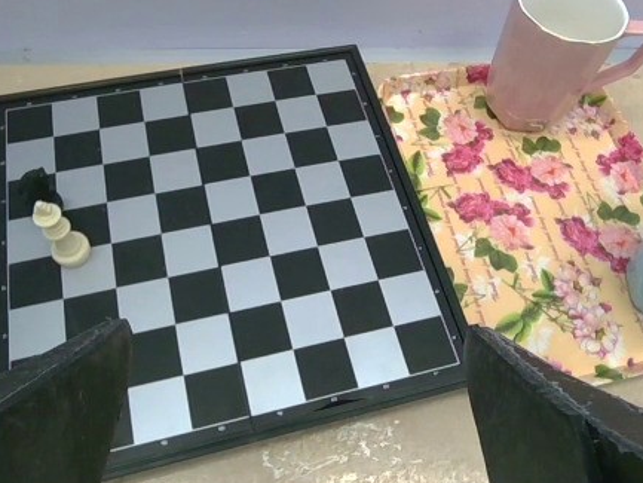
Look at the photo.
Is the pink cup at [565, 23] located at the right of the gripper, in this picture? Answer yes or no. yes
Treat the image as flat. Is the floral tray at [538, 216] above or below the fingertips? The floral tray at [538, 216] appears above the fingertips in the image.
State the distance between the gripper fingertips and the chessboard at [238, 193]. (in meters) My estimate: 0.304 m.
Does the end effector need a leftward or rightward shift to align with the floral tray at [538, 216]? Right.
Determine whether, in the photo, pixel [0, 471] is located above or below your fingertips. Pixel [0, 471] appears below the fingertips in the photo.
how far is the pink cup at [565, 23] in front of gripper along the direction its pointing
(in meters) 0.357 m ahead.
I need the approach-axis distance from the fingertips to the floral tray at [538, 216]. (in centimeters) The floral tray at [538, 216] is 24.6 cm ahead.
